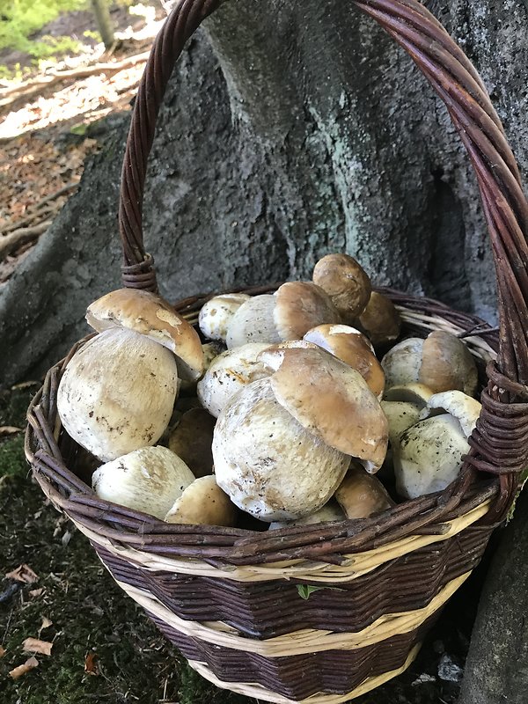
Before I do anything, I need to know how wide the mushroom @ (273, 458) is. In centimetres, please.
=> Approx. 9.2 centimetres.
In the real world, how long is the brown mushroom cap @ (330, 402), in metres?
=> Approx. 0.103 metres.
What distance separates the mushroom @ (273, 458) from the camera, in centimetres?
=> Approx. 54.1 centimetres.
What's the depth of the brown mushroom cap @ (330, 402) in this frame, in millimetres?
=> Approx. 529 millimetres.
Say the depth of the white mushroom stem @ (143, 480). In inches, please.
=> Approx. 23.1 inches.
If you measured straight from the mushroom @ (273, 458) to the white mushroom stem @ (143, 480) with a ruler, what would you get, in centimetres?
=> Approx. 10.5 centimetres.
